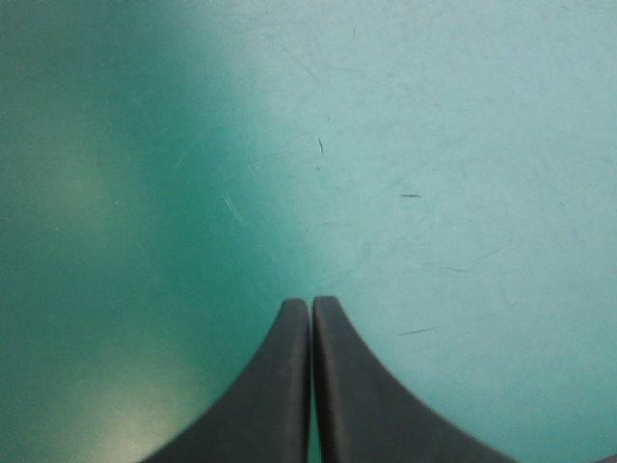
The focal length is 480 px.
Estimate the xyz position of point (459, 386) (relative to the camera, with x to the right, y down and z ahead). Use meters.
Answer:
(0.064, 0.075, 0.201)

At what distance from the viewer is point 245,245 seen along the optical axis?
22.7 centimetres

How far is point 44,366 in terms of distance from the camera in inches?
8.52

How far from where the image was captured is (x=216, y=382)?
208 millimetres

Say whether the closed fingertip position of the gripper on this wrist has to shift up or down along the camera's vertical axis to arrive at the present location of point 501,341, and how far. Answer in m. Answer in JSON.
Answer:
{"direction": "down", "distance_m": 0.026}

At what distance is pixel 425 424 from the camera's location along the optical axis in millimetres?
66

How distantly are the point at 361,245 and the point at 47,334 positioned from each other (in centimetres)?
15.0

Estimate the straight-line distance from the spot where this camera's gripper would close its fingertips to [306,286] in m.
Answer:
0.098

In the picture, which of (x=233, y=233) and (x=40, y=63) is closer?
(x=233, y=233)

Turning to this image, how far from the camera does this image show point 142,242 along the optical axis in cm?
23.1

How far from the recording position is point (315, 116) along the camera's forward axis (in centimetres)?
24.6

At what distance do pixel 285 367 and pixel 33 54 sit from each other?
10.49 inches

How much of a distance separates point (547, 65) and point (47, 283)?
0.269 meters

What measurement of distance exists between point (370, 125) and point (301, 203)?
0.176ft

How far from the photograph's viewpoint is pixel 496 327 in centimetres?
20.7

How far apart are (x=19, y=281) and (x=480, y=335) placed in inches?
8.41

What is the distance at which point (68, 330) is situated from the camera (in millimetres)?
221

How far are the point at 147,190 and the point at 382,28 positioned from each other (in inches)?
5.95

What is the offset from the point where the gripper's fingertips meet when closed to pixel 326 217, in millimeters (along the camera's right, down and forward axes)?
(9, -27, 108)

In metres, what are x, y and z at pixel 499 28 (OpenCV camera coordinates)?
(0.103, -0.095, 0.254)

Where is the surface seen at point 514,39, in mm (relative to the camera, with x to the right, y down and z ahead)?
(109, -88, 251)

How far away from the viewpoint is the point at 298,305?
0.365 ft

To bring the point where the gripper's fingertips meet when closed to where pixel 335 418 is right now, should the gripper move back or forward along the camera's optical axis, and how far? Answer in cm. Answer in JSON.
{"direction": "back", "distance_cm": 5.1}

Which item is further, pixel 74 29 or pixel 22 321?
pixel 74 29
